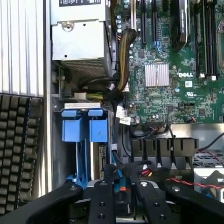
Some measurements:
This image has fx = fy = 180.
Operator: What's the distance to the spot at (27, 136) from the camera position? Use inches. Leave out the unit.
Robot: 14.1
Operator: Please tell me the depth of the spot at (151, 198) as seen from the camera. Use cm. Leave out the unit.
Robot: 9.0
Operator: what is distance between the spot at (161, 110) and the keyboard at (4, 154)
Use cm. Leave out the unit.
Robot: 32.2
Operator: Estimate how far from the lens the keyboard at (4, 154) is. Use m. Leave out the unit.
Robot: 0.358
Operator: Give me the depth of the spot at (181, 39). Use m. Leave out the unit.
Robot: 0.292
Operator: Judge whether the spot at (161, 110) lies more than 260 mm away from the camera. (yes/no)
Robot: Yes.
